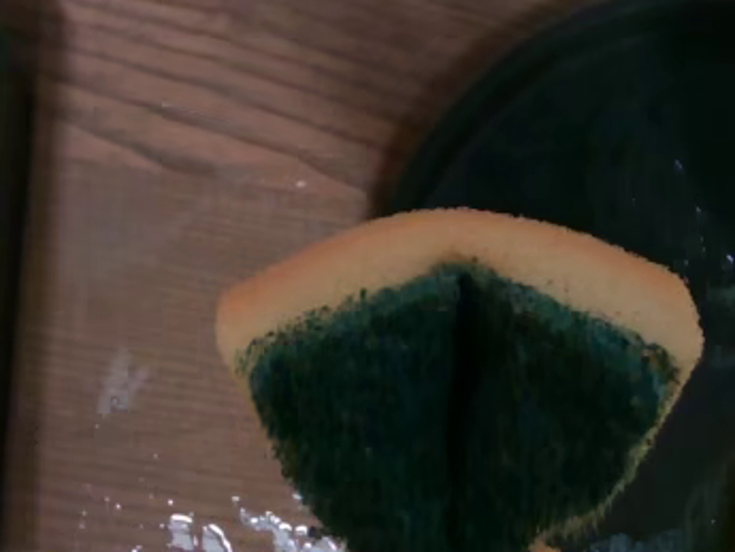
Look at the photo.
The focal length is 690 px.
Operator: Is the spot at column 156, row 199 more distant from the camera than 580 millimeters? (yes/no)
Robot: no
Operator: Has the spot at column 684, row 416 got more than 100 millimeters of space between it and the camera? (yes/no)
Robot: yes
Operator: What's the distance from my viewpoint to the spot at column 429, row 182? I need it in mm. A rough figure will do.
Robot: That's 296 millimeters.
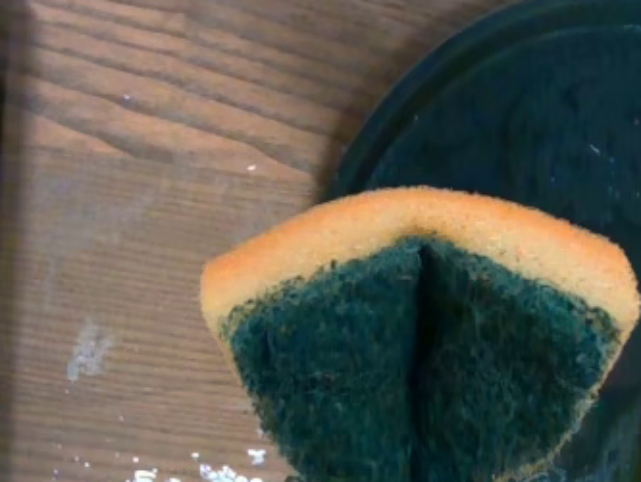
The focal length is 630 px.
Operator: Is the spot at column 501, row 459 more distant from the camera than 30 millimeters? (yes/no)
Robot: yes
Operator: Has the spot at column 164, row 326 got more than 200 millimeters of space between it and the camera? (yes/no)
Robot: yes
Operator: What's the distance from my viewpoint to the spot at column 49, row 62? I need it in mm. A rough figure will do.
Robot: That's 296 millimeters.
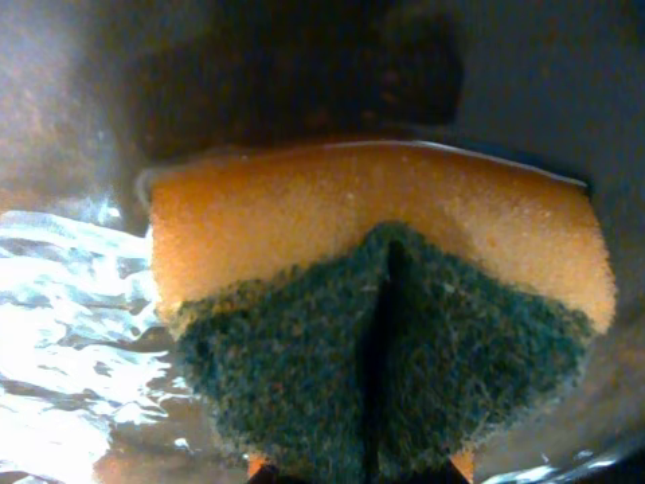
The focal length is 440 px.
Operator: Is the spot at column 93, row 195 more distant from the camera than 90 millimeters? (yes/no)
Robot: no
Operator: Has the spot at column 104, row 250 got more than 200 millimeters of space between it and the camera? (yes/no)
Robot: no
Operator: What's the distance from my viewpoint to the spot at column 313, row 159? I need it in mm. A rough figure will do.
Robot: That's 61 millimeters.
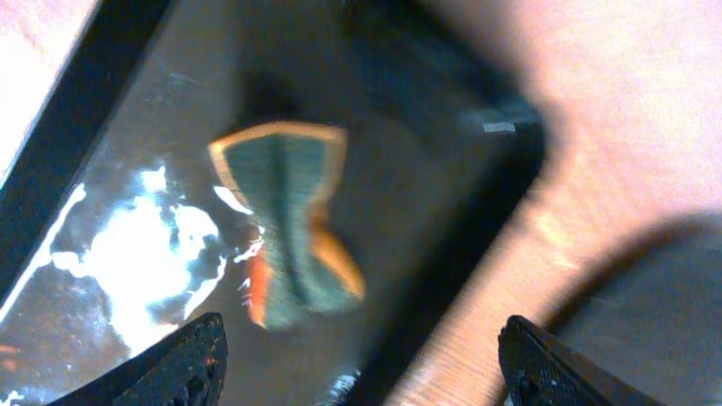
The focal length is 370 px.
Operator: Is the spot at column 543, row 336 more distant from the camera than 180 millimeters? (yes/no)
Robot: no
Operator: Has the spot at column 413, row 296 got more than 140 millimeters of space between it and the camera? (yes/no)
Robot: yes
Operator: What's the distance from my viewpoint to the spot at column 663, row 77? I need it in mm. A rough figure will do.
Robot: That's 247 millimeters.
